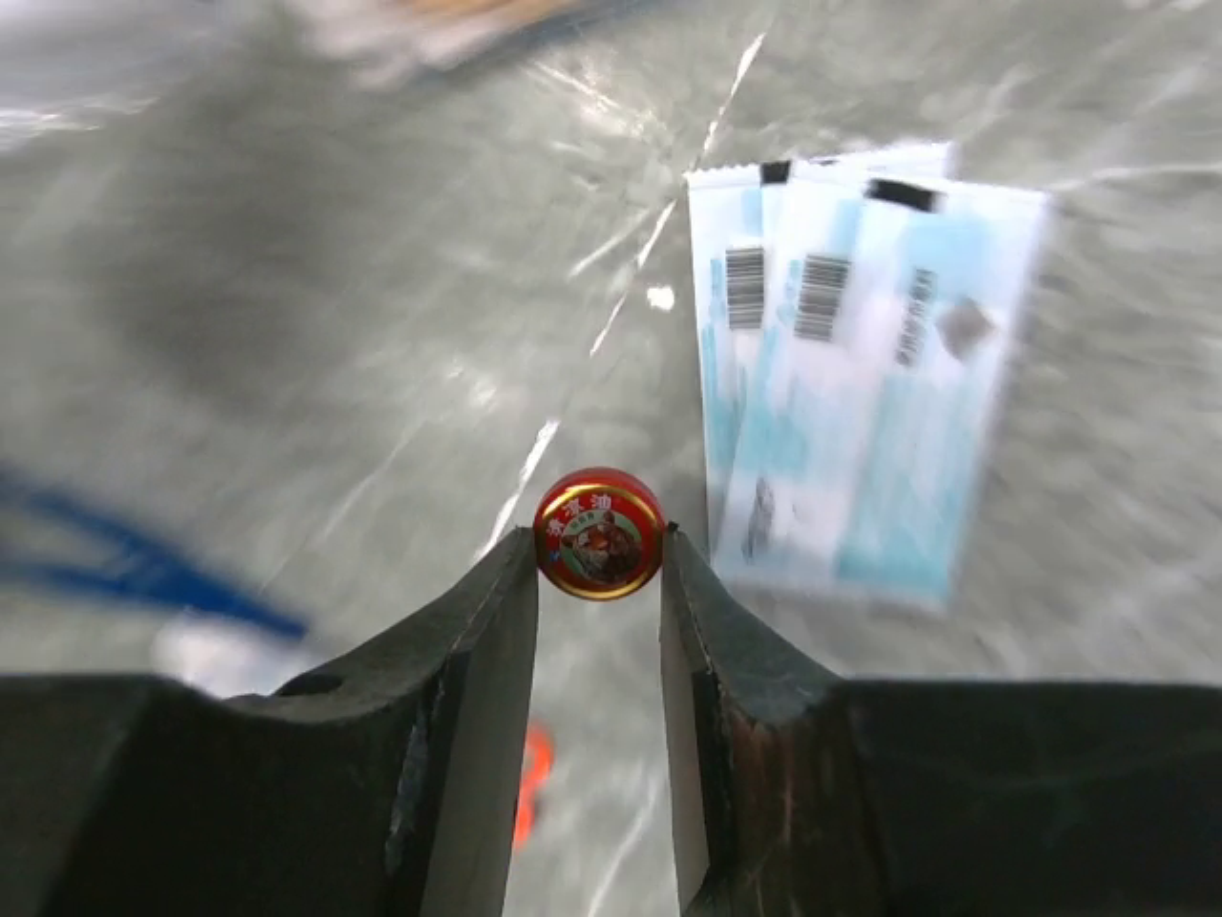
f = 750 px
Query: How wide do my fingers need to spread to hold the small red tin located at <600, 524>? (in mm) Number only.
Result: 24
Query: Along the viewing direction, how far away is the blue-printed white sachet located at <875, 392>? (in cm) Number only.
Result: 18.1
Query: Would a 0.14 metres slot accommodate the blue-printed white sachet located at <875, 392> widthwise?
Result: Yep.
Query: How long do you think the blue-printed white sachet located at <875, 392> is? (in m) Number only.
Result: 0.102
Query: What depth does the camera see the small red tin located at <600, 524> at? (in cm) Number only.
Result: 14.4
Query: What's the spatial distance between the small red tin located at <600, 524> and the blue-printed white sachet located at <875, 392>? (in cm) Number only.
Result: 8.0
